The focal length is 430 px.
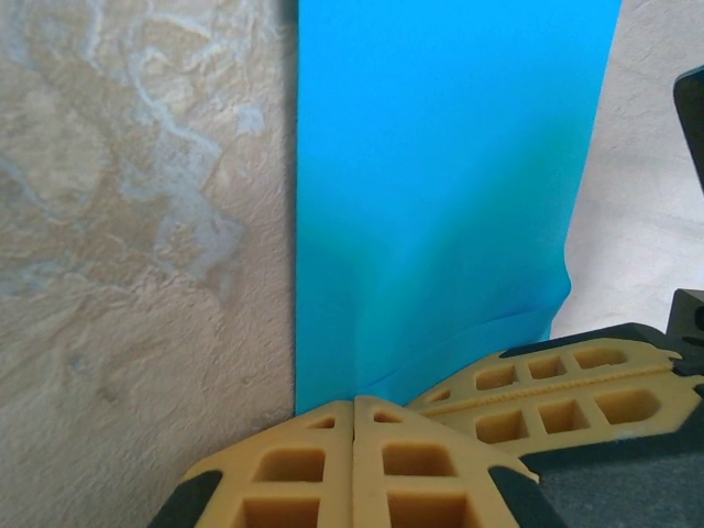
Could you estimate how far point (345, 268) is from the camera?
7.9cm

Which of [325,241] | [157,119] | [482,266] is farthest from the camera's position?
[482,266]

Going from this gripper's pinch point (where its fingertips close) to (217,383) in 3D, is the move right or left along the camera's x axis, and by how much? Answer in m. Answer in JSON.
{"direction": "left", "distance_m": 0.022}

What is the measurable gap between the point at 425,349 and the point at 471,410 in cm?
1.7

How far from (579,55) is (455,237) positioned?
0.06m

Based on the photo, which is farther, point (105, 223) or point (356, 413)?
point (356, 413)

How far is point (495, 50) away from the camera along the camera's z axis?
0.09 meters

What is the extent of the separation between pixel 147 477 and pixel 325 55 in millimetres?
71

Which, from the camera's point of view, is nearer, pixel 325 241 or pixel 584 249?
pixel 325 241

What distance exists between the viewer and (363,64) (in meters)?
0.07

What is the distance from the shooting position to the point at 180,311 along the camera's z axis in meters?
0.06

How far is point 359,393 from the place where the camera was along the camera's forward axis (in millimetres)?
93

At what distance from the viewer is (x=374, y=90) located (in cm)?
7.1

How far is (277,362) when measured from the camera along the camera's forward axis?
0.252ft

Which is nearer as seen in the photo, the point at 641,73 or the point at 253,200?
the point at 253,200

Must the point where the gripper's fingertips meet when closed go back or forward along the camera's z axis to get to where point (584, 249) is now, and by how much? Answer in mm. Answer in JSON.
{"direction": "forward", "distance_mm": 50}

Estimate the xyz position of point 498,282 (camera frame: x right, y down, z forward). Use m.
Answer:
(0.041, 0.006, 0.116)

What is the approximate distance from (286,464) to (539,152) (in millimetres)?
92

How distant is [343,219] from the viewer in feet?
0.25

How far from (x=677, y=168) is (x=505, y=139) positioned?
0.13 meters

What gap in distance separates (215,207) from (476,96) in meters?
0.06

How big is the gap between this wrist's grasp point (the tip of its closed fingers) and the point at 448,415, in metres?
0.02

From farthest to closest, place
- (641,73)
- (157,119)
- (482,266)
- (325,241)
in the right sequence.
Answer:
(641,73), (482,266), (325,241), (157,119)

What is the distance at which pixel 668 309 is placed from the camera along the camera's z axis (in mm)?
246

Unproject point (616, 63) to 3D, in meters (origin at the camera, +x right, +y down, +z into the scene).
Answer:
(0.074, -0.055, 0.117)

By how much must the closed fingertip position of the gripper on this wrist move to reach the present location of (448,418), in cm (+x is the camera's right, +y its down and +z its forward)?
(2.2, 0.1, 0.2)

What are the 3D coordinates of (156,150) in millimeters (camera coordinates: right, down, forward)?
(-24, -14, 53)
